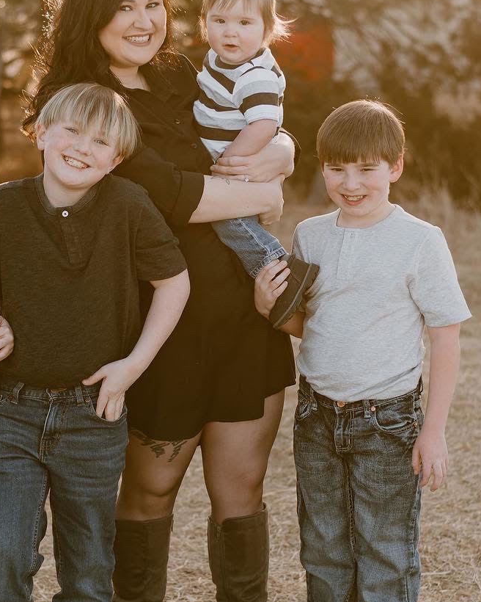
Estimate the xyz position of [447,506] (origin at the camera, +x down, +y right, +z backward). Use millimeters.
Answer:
(679, 684, -4657)

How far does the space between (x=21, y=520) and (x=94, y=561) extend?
18cm

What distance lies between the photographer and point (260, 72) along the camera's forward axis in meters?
3.02

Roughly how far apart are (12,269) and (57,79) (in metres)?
0.43

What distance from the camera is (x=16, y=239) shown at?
9.20 ft

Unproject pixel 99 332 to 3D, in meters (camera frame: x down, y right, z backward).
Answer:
(0.06, -0.29, -2.82)

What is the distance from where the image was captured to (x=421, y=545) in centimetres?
429

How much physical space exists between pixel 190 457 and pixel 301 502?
27 cm

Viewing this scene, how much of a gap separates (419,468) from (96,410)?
704 mm

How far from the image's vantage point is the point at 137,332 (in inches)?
114

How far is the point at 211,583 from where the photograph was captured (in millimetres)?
4057

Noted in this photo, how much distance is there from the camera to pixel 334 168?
2984 millimetres

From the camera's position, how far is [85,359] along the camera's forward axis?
2810 mm

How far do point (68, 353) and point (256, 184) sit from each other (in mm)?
542

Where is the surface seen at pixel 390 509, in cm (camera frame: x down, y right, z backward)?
(45, 32, -302)

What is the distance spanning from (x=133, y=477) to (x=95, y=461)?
0.24m

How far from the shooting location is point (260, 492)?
3121 mm

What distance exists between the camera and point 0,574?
2.83 metres
